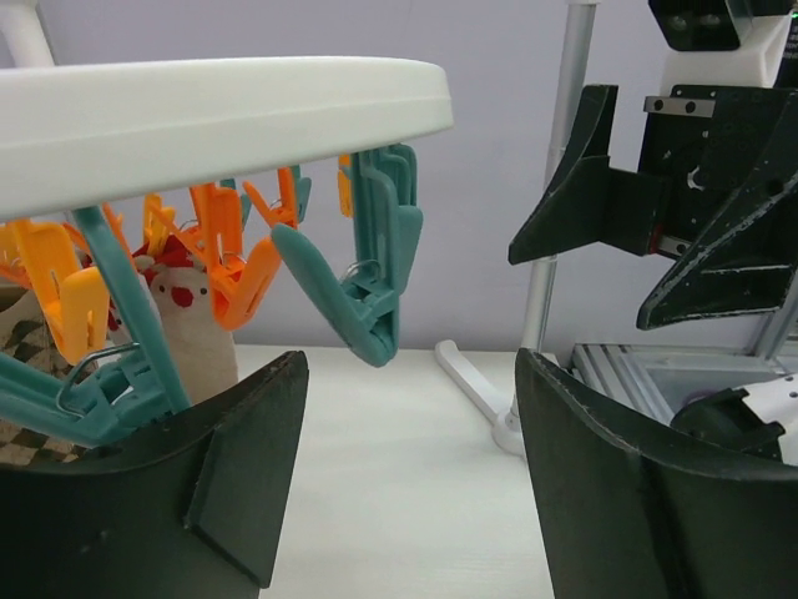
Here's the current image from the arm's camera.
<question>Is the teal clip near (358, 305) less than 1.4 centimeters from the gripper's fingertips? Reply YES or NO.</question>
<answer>NO</answer>
